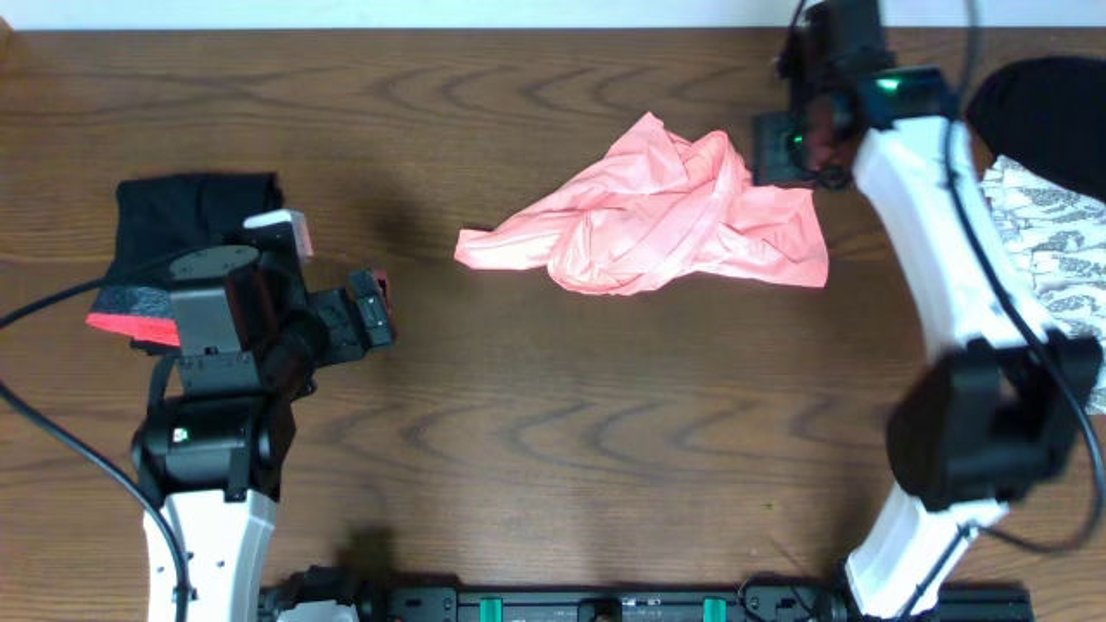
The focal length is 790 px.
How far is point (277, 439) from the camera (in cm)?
50.2
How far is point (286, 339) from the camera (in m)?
0.587
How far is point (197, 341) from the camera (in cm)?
50.5
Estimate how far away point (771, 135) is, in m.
0.740
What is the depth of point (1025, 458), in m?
0.485
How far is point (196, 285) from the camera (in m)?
0.493
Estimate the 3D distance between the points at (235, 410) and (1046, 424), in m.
0.504
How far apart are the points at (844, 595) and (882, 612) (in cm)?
5.6
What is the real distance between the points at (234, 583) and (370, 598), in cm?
27.2
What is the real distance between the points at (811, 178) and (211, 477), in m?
0.568
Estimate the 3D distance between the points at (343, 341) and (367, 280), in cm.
5.3
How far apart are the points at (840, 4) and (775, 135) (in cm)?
14.9
